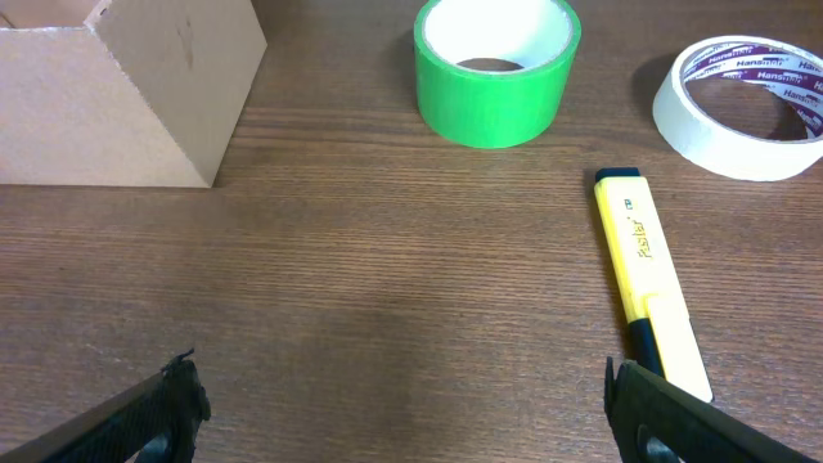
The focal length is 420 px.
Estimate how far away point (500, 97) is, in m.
0.214
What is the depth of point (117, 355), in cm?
19.6
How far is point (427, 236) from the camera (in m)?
0.218
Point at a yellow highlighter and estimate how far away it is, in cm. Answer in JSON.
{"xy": [664, 342], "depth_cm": 16.9}
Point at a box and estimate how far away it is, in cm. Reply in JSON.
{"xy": [126, 71], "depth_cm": 17.3}
